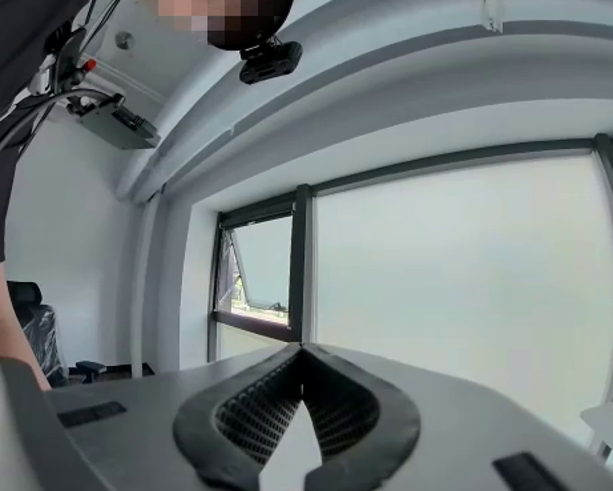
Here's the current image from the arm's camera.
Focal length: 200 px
- Let me know the depth of pixel (282, 288). I need it in meters. Round it.
- About 1.47 metres.
- How far from the camera would you say pixel (148, 361) is? I need it in meters. Round it.
- About 1.59 metres.
- Work out how far pixel (329, 177) is from the camera's viewpoint. I need it in meters. Round it.
- About 1.08 metres.
- How much extra depth does pixel (225, 272) have over pixel (314, 92)? I need it in meters. Round it.
- About 0.87 metres.
